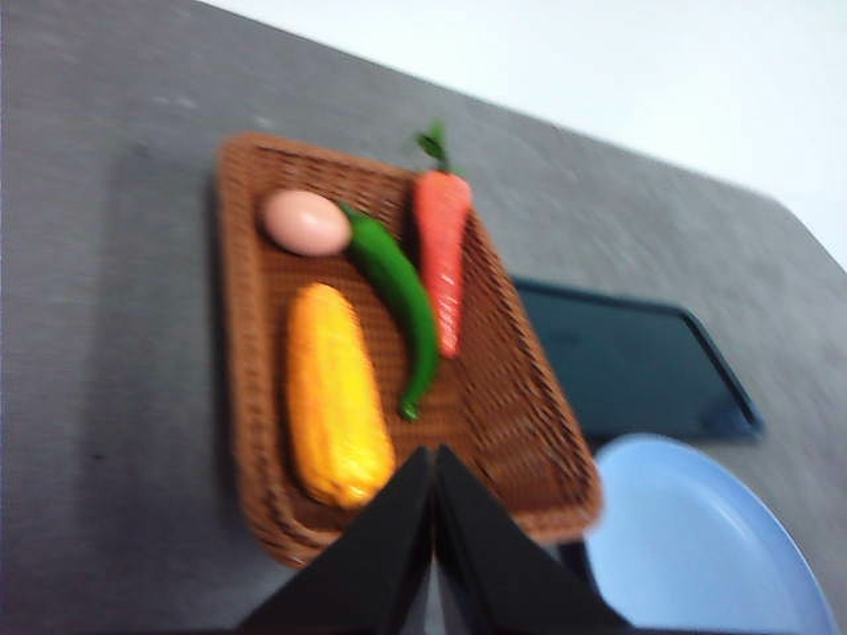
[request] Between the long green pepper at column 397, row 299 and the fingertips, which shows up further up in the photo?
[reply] the long green pepper at column 397, row 299
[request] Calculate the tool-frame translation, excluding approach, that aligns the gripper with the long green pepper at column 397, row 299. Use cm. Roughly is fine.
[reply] 3 cm left and 6 cm down
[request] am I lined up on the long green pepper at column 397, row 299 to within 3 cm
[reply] nope
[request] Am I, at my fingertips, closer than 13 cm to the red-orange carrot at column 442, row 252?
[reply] nope
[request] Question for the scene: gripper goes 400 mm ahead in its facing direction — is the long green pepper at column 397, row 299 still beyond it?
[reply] nope
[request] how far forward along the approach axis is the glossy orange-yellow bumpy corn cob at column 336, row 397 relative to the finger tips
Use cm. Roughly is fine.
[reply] 17 cm
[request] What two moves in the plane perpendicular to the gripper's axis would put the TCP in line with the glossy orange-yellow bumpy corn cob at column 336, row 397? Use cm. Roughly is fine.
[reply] 5 cm left and 7 cm down
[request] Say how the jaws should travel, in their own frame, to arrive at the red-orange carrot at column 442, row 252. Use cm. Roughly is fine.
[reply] 1 cm right, 4 cm down and 32 cm forward
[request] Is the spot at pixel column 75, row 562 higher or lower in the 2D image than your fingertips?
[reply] lower
